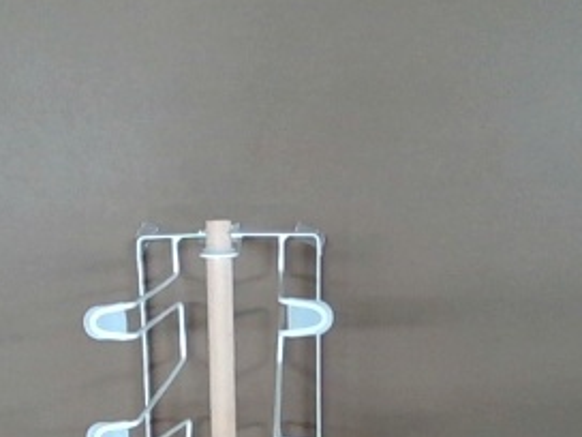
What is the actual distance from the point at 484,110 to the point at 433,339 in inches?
6.59

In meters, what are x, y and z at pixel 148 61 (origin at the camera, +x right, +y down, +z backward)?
(-0.102, -0.110, -0.607)

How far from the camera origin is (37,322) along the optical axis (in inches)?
23.87

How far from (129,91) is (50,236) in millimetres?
120

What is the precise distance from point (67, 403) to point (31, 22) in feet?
0.91

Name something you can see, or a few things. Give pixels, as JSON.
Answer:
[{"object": "cup holder", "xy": [212, 435]}]

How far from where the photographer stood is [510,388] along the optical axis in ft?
2.04

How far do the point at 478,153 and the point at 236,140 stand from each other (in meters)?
0.17

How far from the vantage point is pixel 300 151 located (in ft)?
2.01

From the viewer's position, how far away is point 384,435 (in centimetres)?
61.8

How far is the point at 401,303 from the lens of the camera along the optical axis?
2.022 ft

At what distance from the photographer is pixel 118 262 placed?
23.94 inches

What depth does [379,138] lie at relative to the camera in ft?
2.02

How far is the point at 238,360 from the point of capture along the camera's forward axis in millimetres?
612

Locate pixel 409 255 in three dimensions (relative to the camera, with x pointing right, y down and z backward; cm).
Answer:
(8.6, 2.9, -61.6)
